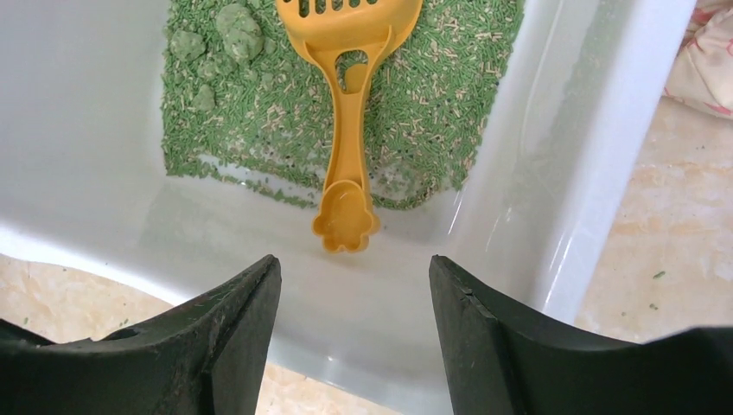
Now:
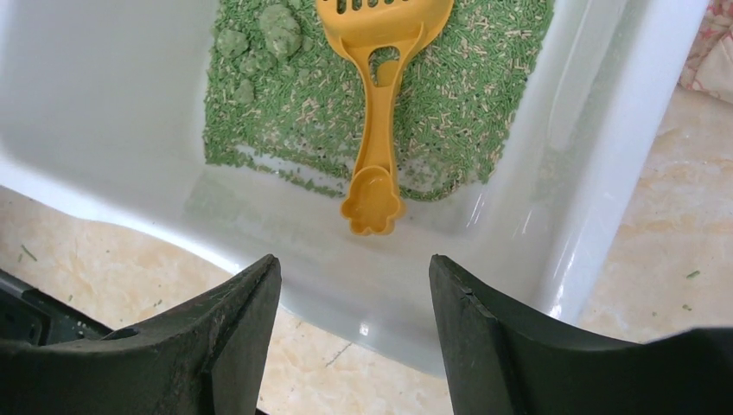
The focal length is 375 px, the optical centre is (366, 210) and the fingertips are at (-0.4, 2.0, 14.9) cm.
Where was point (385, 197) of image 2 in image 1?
[358, 213]
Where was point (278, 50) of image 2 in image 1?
[238, 55]
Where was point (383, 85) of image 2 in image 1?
[351, 91]
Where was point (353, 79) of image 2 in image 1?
[320, 84]
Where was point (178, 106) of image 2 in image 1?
[132, 115]
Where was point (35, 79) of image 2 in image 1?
out of view
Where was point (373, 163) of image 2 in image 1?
[344, 177]
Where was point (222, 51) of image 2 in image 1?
[177, 54]
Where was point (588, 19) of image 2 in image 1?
[558, 22]
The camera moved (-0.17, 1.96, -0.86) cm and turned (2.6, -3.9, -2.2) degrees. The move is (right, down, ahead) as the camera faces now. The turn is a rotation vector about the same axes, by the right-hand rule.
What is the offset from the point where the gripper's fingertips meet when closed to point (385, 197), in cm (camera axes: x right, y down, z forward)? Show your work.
Same point in image 1: (358, 213)
Lens distortion: small
Without the rotation = (358, 213) rotated by (-2.6, 3.9, 2.2) degrees = (383, 230)
Disparity in y = 230 - 197 = 33 px
Pixels from centre = 230 - 210 = 20 px
Depth = (focal length × move down - pixels from centre × move ahead) / disparity = (375 × 1.96 - 20 × (-0.86)) / 33 = (735 - (-17.2)) / 33 = 752.2 / 33 = 22.8 cm
Right of the camera = (x - centre x) × depth / focal length = (385 - 366) × 22.8 / 375 = 1.2 cm
Down from the camera = (y - centre y) × depth / focal length = (197 - 210) × 22.8 / 375 = -0.8 cm
Offset = (right, down, depth) - fingertips = (1.2, -0.8, 22.8) - (-0.4, 2.0, 14.9) = (1.6, -2.8, 7.9) cm
Between the fingers? no
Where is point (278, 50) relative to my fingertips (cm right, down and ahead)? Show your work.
Same point in image 1: (238, 55)
Lens distortion: small
Without the rotation = (238, 55) rotated by (-2.6, 3.9, 2.2) degrees = (273, 73)
Disparity in y = 73 - 50 = 23 px
Pixels from centre = 73 - 210 = -137 px
Depth = (focal length × move down - pixels from centre × move ahead) / disparity = (375 × 1.96 - (-137) × (-0.86)) / 23 = (735 - 117.82) / 23 = 617.18 / 23 = 26.8 cm
Right of the camera = (x - centre x) × depth / focal length = (278 - 366) × 26.8 / 375 = -6.3 cm
Down from the camera = (y - centre y) × depth / focal length = (50 - 210) × 26.8 / 375 = -11.4 cm
Offset = (right, down, depth) - fingertips = (-6.3, -11.4, 26.8) - (-0.4, 2.0, 14.9) = (-5.9, -13.4, 11.9) cm
Between the fingers? no
